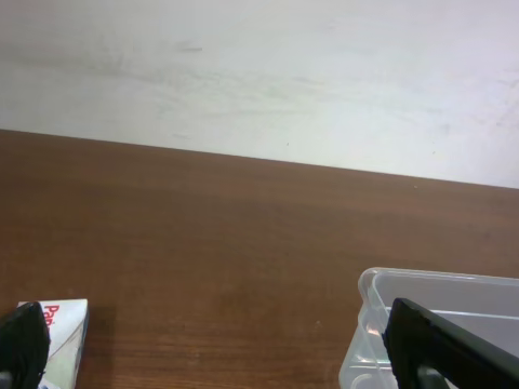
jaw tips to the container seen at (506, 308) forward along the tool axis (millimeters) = 123
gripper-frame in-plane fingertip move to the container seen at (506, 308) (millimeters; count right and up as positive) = 211, -115
